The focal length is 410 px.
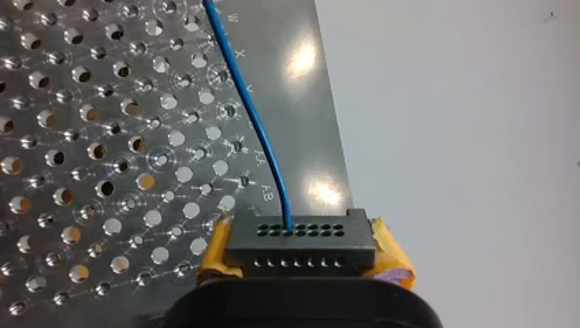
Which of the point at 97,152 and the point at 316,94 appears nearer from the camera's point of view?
the point at 97,152

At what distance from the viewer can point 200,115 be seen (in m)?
0.225

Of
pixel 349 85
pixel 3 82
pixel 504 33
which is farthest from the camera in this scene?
pixel 504 33

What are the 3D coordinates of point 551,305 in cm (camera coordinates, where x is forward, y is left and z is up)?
(29.4, -18.5, -9.3)

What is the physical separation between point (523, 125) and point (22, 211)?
0.313 meters

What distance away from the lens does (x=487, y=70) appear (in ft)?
0.943

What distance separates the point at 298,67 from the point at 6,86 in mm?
151

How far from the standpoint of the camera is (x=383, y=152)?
26.8cm

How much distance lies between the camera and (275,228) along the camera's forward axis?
0.121 meters

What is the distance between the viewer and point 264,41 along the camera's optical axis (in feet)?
0.767

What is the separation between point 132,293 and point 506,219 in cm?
24.4

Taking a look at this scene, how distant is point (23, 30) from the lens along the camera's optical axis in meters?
0.207

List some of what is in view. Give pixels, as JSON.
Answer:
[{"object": "thin blue cable", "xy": [256, 123]}, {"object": "black multi-hole plastic connector", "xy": [301, 241]}]

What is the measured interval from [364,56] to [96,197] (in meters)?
0.181

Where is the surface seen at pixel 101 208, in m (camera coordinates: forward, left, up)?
(0.213, 0.098, -0.017)

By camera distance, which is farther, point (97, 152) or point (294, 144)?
point (294, 144)

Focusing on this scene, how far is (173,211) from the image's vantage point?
220 mm

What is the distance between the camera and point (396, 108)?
10.69 inches
